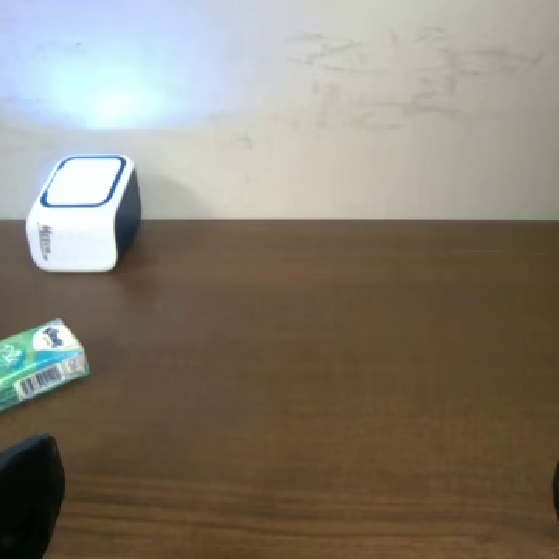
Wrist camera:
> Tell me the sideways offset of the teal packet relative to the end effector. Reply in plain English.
For the fingers to line up with the teal packet, the hand should shift 0.198m left.
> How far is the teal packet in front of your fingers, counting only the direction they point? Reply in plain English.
The gripper's remaining advance to be level with the teal packet is 0.213m.
